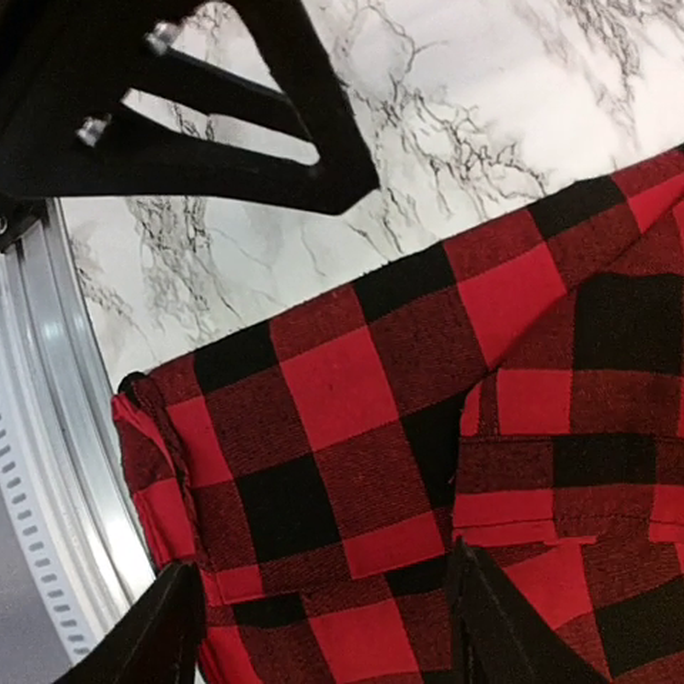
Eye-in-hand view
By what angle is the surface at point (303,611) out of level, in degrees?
13
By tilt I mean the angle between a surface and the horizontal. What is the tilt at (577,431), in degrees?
13
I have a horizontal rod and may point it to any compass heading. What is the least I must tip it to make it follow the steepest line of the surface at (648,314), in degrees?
33
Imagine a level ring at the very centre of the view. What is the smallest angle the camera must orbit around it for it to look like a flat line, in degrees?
74
